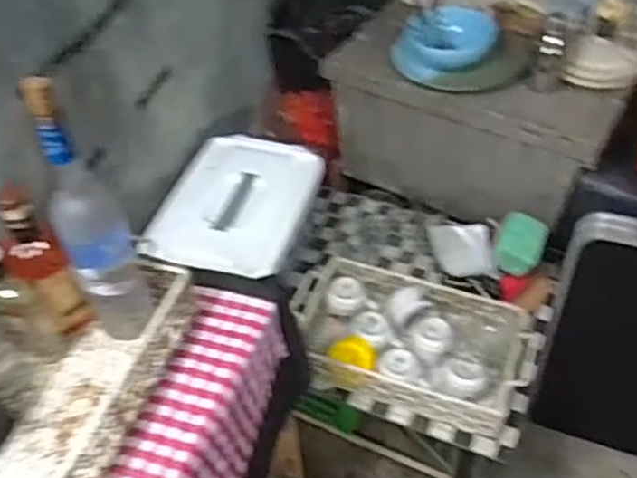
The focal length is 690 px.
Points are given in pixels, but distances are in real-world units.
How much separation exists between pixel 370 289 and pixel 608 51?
0.611 metres

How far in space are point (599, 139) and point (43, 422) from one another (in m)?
1.015

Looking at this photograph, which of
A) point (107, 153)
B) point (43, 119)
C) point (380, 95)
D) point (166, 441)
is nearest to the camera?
point (43, 119)

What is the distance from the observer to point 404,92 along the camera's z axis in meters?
1.359

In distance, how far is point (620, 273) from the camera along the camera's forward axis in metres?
1.503

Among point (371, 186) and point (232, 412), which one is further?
point (371, 186)

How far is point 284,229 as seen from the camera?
1228 millimetres

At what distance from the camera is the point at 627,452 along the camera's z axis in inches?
59.53

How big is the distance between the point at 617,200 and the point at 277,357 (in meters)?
0.702

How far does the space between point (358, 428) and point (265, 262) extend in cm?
47.2

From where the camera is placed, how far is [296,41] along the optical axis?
5.111ft

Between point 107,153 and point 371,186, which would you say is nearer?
point 107,153

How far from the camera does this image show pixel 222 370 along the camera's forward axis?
0.860 m

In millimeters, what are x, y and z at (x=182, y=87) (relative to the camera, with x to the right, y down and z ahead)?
(-255, -283, 1306)

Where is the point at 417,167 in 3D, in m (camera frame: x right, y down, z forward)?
(0.202, -0.145, 1.431)

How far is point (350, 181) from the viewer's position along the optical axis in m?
1.679

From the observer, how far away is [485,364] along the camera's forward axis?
3.847ft

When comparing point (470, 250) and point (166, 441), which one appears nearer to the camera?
point (166, 441)

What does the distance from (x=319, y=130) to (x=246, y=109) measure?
176 millimetres

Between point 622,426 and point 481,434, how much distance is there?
58.9cm

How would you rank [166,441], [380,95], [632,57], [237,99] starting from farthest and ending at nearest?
1. [237,99]
2. [380,95]
3. [632,57]
4. [166,441]

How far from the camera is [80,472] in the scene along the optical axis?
72.0 cm

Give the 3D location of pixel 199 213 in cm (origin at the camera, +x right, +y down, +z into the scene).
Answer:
(-21.3, -4.5, 123.9)
